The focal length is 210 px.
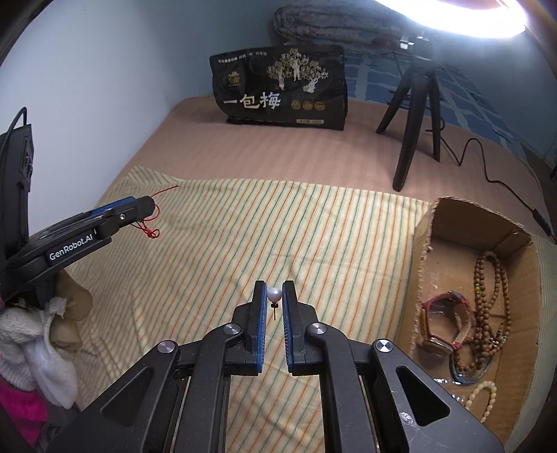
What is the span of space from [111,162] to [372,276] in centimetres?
53.7

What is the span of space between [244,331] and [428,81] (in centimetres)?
28.9

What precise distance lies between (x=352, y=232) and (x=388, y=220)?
0.153 ft

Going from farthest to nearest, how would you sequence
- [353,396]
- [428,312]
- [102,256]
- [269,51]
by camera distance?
[102,256]
[269,51]
[428,312]
[353,396]

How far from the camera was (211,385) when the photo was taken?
0.049m

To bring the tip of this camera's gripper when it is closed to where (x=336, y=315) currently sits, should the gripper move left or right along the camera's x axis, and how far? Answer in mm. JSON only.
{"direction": "right", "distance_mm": 56}

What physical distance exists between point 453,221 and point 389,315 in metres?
0.114

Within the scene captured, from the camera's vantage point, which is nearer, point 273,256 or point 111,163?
point 273,256

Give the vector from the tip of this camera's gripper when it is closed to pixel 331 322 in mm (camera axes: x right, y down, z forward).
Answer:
(50, 45, 47)

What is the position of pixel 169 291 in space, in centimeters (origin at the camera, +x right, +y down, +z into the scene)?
(-12.3, 7.0, 22.2)

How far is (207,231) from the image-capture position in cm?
25.4

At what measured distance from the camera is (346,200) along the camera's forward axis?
239 mm

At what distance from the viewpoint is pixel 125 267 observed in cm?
25.0

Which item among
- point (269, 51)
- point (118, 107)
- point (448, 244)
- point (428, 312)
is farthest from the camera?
point (118, 107)

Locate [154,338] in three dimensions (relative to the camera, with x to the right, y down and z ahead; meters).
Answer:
(-0.137, 0.122, 0.195)

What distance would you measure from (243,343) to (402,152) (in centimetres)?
26.9

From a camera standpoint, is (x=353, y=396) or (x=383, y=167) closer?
(x=353, y=396)

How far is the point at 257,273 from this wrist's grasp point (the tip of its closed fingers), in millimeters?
90

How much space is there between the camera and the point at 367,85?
433 mm

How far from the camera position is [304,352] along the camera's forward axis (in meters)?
0.070

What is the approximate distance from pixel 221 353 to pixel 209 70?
746mm

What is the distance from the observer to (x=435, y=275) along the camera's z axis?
0.168 m

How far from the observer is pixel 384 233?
210 mm

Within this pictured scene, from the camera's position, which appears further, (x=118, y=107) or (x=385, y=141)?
(x=118, y=107)

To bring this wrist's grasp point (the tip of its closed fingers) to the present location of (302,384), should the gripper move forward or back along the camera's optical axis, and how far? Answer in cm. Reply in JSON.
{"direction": "forward", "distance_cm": 2.3}

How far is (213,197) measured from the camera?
0.918ft

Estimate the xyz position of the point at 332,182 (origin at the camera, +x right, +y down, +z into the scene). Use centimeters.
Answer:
(7.5, -6.2, 26.0)
